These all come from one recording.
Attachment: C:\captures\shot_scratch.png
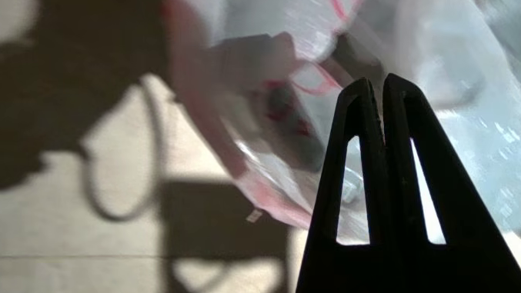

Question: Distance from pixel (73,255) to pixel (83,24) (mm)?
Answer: 229 millimetres

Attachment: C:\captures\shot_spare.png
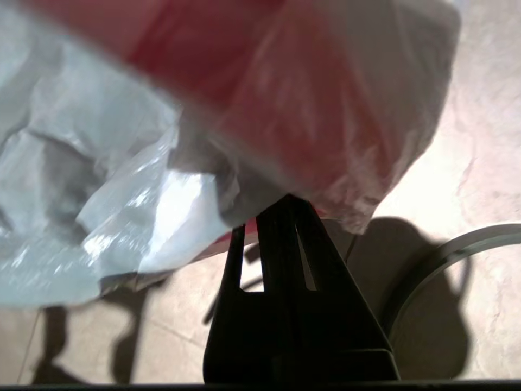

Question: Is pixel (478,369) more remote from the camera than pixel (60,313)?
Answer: no

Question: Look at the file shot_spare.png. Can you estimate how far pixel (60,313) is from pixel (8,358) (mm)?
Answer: 109 millimetres

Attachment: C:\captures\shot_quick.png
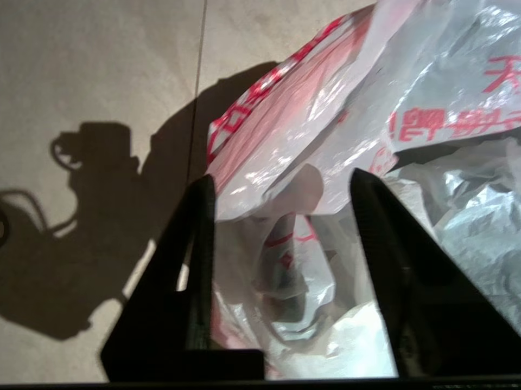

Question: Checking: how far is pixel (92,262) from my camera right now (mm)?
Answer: 427 millimetres

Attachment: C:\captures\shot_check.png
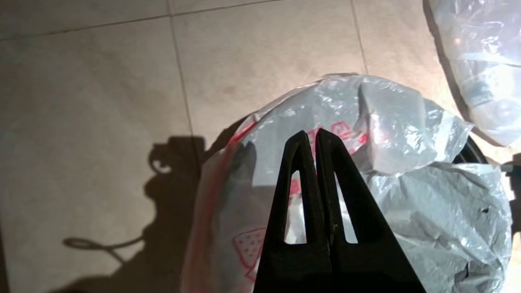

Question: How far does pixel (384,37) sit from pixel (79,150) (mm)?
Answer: 562 millimetres

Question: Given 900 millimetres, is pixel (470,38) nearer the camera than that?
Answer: yes

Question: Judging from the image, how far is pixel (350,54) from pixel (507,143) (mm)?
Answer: 328 millimetres

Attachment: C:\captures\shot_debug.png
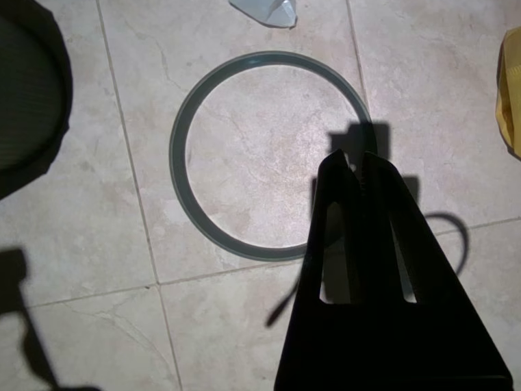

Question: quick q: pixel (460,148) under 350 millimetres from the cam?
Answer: no

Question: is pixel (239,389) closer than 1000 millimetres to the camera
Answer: yes

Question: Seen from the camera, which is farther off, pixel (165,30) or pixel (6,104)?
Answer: pixel (165,30)

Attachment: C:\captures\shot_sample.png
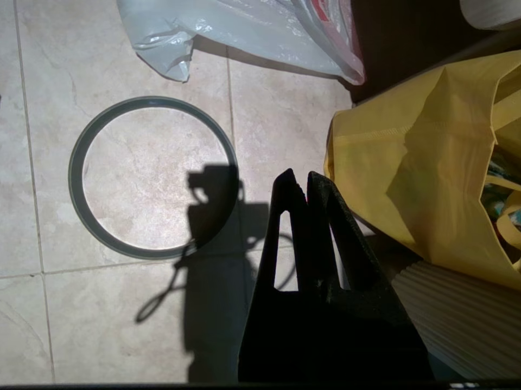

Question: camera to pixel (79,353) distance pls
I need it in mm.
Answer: 558 millimetres

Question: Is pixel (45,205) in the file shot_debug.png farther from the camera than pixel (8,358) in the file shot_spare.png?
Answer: yes

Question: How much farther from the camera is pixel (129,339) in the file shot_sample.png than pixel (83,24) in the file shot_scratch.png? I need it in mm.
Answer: 97 millimetres

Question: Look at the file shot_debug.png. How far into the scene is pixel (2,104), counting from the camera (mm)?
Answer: 462 millimetres

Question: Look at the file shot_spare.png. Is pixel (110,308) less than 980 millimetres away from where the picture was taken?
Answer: yes

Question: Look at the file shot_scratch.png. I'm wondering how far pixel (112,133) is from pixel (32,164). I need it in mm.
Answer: 74 millimetres

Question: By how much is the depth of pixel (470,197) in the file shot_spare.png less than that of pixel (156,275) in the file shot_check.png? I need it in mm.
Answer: 222 millimetres

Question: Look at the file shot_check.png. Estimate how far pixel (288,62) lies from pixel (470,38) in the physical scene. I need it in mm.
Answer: 315 millimetres

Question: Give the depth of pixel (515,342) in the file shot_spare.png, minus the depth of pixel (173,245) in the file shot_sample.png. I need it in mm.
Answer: -247 millimetres

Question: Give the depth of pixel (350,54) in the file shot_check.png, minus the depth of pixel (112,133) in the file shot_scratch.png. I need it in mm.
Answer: 95 millimetres

